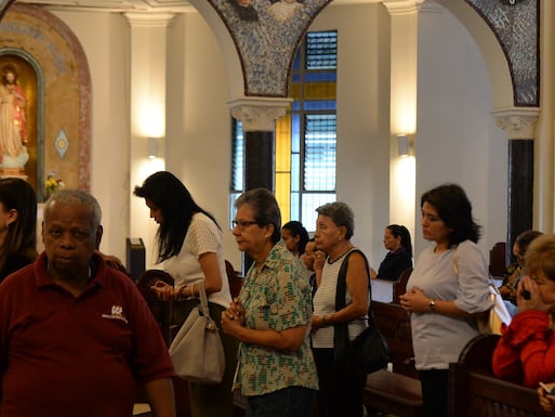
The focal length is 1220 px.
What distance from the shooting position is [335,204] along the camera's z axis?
19.2 feet

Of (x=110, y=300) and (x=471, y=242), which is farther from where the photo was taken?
(x=471, y=242)

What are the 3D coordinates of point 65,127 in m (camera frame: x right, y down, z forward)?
(-3.12, -1.19, 18.24)

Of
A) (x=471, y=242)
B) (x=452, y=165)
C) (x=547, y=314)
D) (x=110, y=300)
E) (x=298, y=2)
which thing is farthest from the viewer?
(x=452, y=165)

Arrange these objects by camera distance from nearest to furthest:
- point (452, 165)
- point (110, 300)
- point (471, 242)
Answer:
point (110, 300) → point (471, 242) → point (452, 165)

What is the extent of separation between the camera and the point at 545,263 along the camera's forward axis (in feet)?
14.1

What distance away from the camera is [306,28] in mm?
12331

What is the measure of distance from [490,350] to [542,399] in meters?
0.77

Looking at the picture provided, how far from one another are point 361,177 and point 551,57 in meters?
4.60

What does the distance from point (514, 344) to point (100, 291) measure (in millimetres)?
1827

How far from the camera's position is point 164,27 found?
1834 cm

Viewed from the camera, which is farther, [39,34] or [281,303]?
[39,34]

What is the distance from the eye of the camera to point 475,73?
54.4ft

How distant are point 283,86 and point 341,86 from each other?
495cm

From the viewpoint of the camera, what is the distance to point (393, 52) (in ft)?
55.2

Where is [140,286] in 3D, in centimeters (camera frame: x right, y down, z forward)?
(-88, 50, 785)

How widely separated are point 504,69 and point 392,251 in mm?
2392

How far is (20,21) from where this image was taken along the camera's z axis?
18.1 metres

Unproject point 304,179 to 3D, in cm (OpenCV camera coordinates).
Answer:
(40, -42, 1777)

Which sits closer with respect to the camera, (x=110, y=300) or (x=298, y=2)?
(x=110, y=300)

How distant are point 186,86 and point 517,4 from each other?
641cm

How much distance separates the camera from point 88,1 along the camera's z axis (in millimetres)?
18073

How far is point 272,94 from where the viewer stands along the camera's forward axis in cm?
1240
